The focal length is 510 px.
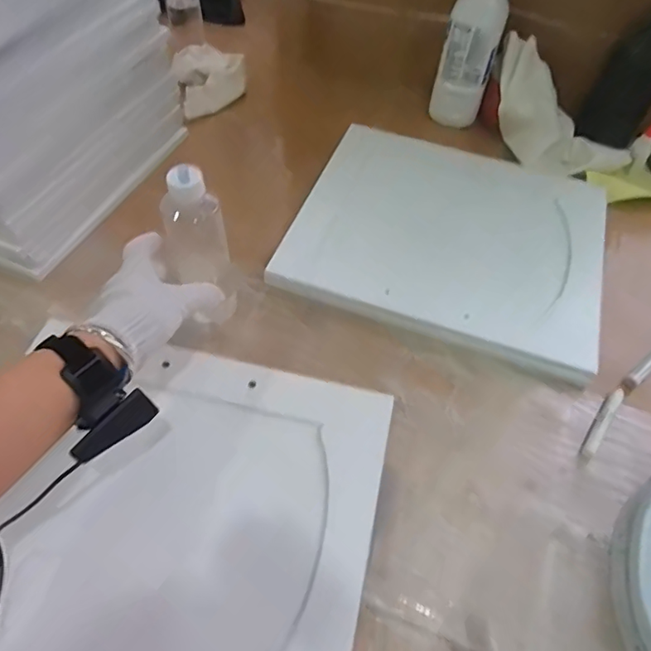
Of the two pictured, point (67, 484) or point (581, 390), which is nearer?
point (67, 484)

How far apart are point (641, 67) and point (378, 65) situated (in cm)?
42.5

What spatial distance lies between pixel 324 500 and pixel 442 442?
14.2cm

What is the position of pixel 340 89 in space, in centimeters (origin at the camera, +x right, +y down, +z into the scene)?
(3.0, -46.0, 98.6)

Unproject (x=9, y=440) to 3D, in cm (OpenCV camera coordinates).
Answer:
(-21.5, 7.8, 34.3)

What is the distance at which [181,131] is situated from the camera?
77.3 centimetres

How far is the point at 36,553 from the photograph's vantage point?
1.414 ft

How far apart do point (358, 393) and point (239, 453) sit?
135 mm

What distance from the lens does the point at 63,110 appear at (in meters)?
0.560

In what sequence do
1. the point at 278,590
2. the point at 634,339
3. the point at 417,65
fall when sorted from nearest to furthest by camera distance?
the point at 278,590
the point at 634,339
the point at 417,65

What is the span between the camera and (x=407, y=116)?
0.961 metres

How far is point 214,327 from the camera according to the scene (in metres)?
0.591

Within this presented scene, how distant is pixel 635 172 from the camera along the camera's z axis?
0.765m

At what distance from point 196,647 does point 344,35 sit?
938 mm

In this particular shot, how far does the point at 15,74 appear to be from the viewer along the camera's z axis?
1.616ft

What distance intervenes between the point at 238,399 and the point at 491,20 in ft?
2.092

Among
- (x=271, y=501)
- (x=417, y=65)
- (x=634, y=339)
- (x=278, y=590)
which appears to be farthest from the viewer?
(x=417, y=65)

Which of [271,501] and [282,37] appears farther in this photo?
[282,37]

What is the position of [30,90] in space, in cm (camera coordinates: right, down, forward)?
(-30.0, -23.8, 51.3)

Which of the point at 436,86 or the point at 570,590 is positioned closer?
the point at 570,590

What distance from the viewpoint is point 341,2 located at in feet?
2.840

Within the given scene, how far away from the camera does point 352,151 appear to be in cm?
73.7

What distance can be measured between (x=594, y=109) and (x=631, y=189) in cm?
13.4
